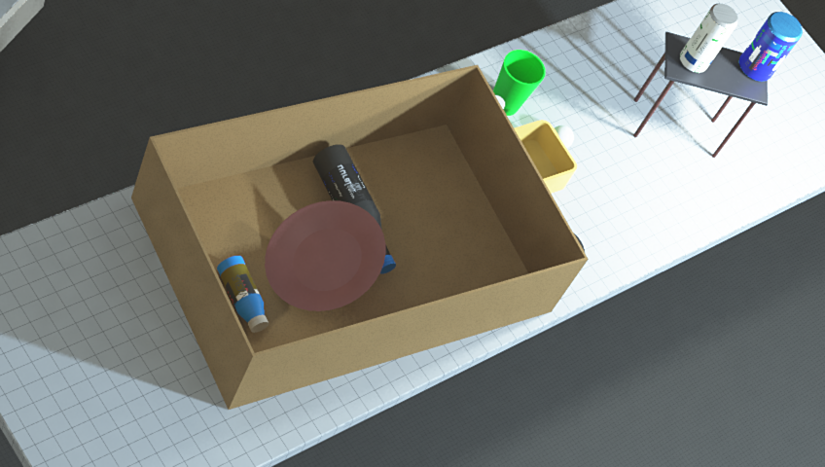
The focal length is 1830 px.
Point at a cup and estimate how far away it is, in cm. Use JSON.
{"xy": [519, 79], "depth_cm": 326.5}
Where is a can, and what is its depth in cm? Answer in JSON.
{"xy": [771, 46], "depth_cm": 316.0}
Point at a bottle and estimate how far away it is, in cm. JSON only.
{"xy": [243, 292], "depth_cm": 285.1}
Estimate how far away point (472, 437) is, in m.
3.601
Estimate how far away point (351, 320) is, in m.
2.933
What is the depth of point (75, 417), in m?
2.701
